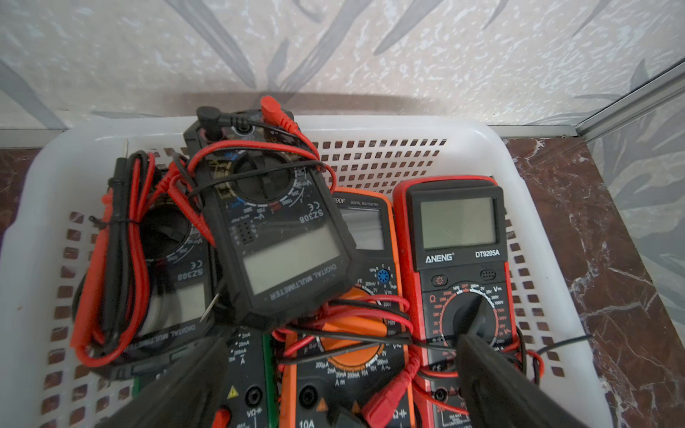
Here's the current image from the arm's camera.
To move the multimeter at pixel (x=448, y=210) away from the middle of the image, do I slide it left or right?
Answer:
right
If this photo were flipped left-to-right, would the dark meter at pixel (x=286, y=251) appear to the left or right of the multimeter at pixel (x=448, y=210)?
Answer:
right
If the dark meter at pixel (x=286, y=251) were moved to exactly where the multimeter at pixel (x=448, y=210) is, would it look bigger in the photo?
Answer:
no
